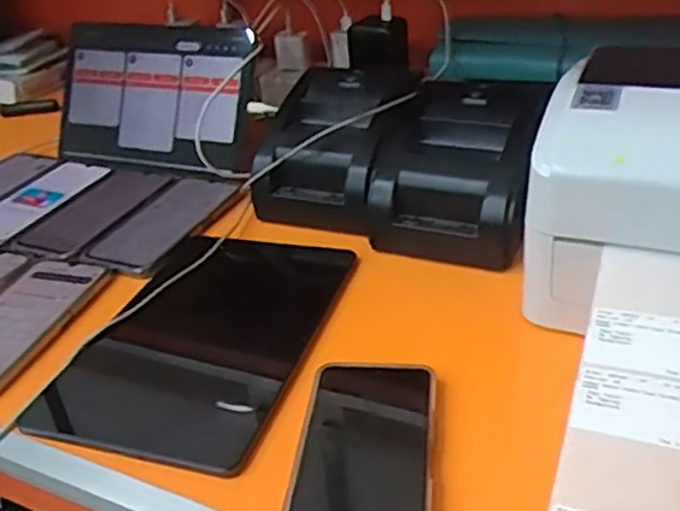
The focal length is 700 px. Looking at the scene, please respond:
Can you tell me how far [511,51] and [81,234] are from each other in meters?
0.476

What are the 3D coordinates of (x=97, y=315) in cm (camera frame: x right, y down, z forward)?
(-19.9, 4.9, 57.5)

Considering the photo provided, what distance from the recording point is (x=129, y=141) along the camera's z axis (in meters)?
0.817

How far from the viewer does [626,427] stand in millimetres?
380

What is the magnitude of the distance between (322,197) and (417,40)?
0.849ft

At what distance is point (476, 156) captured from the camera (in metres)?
0.594

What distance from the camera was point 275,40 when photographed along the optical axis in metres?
0.908

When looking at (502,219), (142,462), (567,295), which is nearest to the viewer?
(142,462)

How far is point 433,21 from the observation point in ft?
2.603

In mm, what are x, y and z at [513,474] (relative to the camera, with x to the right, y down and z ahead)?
(110, 139, 446)

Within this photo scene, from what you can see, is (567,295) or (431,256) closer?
(567,295)

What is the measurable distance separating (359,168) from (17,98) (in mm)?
673

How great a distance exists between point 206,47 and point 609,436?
578mm

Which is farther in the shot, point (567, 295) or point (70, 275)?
point (70, 275)

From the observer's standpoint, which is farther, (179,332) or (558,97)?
(179,332)

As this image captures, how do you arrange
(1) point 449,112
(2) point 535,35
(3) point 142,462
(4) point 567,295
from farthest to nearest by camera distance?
(2) point 535,35
(1) point 449,112
(4) point 567,295
(3) point 142,462

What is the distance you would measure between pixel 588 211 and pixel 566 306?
79 millimetres

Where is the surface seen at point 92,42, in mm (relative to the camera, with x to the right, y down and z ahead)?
(-299, -256, 844)

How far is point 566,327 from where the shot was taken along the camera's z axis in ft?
1.643

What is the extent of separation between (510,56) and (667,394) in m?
0.449

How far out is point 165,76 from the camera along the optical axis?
790 mm

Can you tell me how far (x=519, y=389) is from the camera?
492mm

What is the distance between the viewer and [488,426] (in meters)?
0.463
